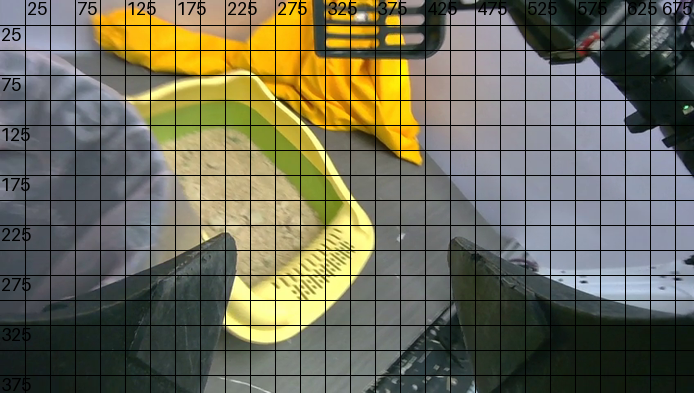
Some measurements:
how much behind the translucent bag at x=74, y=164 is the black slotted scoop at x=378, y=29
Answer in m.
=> 0.046 m.
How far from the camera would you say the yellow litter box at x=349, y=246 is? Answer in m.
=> 0.503 m.
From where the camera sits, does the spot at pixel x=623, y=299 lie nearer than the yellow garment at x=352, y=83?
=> Yes.
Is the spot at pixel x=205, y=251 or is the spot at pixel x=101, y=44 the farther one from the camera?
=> The spot at pixel x=101, y=44.
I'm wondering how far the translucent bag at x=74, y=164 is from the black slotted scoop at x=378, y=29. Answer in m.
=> 0.265 m.
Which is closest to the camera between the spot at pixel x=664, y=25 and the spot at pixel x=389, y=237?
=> The spot at pixel x=664, y=25.
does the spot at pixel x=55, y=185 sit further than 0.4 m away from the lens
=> No.
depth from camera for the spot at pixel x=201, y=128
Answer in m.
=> 0.577 m.
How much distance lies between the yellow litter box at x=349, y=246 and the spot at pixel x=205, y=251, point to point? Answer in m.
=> 0.390 m.
